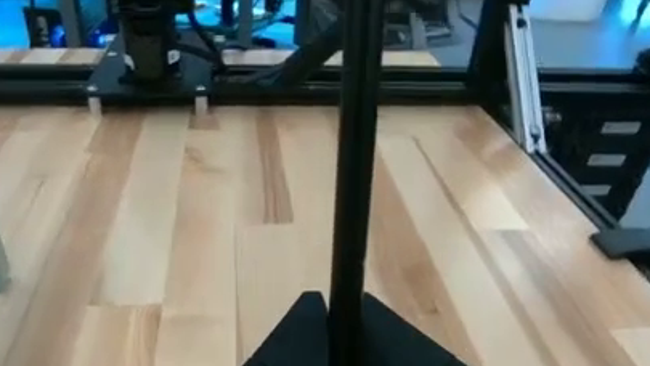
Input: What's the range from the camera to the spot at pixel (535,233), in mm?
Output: 413
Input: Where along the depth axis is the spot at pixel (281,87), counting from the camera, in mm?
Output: 584
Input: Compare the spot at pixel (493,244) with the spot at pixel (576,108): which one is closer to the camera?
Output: spot at pixel (493,244)
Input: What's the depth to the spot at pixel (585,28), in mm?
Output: 3587
